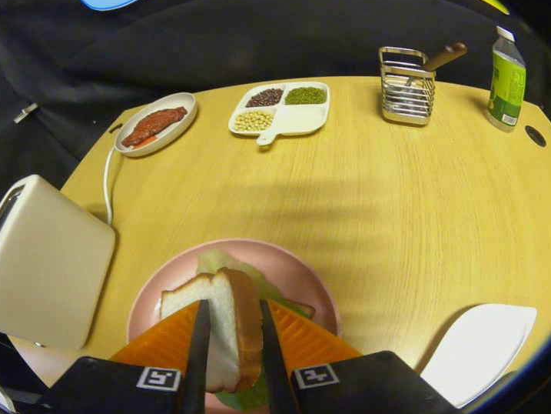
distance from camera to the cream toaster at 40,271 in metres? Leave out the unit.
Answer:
0.171
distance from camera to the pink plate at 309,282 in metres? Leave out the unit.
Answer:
0.211
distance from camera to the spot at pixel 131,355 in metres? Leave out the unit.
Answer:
0.072
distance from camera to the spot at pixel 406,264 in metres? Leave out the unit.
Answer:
0.217
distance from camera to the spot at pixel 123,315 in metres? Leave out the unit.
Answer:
0.247
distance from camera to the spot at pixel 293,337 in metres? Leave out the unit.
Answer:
0.101
